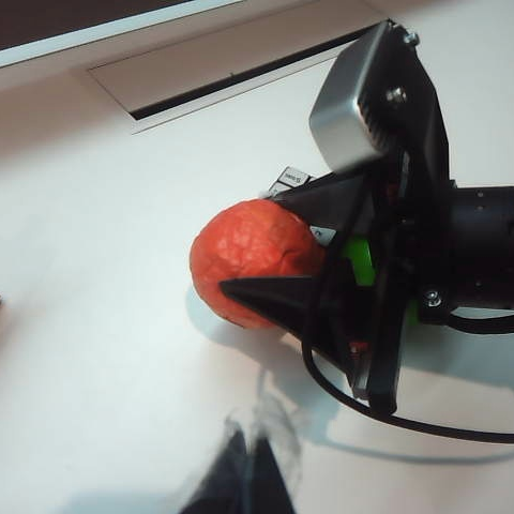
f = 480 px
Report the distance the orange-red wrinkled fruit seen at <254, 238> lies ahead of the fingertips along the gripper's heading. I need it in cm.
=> Still 16.3 centimetres.
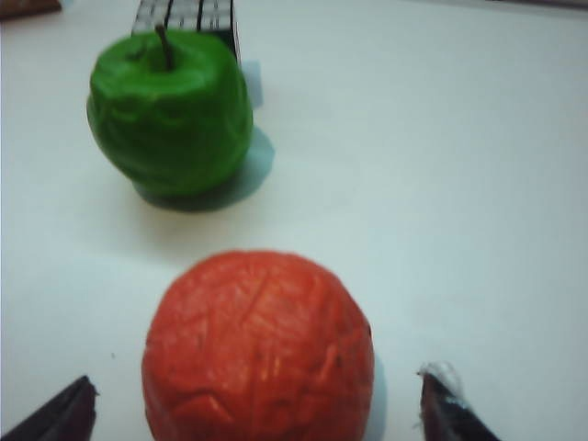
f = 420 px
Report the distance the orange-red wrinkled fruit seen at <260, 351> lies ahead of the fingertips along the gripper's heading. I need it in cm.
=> Still 0.9 centimetres.
